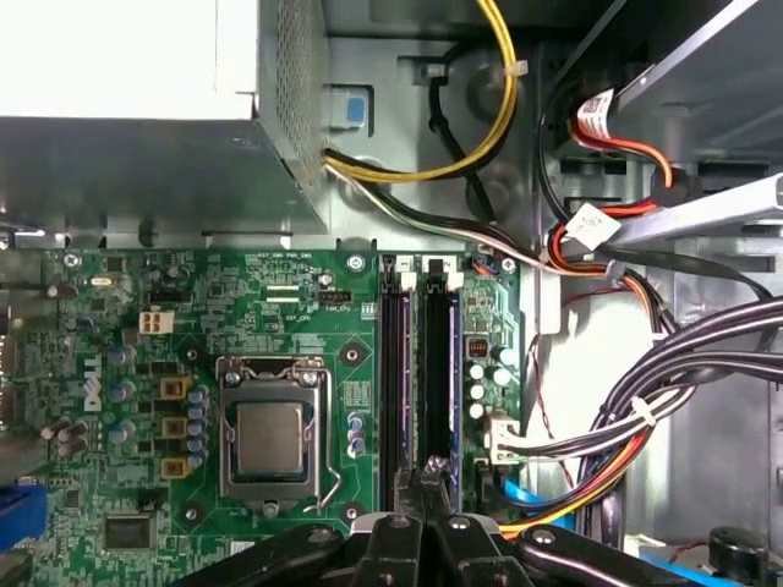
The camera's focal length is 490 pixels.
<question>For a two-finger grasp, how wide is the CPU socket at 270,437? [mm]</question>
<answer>Around 46 mm</answer>
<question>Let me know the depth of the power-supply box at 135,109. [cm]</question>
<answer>Around 9 cm</answer>
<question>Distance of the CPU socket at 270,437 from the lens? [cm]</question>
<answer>Around 22 cm</answer>
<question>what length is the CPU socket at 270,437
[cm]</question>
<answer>Around 7 cm</answer>
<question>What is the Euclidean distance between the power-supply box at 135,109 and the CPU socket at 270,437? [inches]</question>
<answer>Around 7 in</answer>
